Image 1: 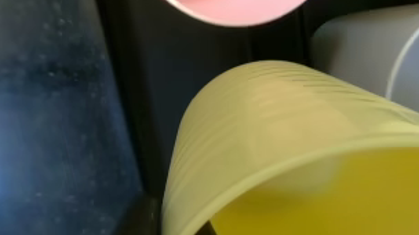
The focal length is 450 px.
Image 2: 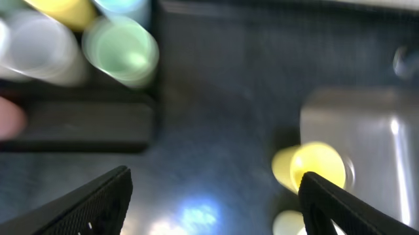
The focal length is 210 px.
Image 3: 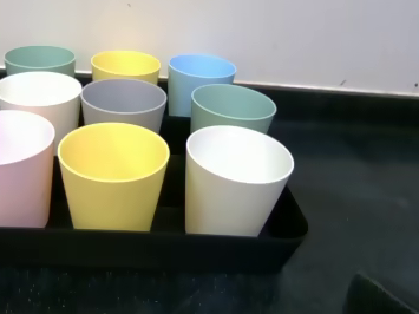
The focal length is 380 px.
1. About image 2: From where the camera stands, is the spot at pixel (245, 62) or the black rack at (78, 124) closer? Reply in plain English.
The black rack at (78, 124) is in front.
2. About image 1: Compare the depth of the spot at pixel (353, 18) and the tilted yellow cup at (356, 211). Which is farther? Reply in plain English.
The spot at pixel (353, 18) sits farther back.
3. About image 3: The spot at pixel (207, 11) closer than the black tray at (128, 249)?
no
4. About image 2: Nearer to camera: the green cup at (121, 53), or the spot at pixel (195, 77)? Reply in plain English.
The green cup at (121, 53), it seems.
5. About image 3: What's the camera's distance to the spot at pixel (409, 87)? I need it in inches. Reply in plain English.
23.0 inches or so.
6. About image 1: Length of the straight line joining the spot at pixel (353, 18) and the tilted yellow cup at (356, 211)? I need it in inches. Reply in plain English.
My estimate is 4.3 inches.
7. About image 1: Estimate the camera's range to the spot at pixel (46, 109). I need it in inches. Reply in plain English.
Around 8.7 inches.
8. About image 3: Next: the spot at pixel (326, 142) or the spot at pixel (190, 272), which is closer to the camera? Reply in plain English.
Looks like the spot at pixel (190, 272).
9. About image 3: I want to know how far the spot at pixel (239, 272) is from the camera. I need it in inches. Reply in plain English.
Depth: 12.2 inches.
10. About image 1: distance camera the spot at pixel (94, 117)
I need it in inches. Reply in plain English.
9.2 inches.
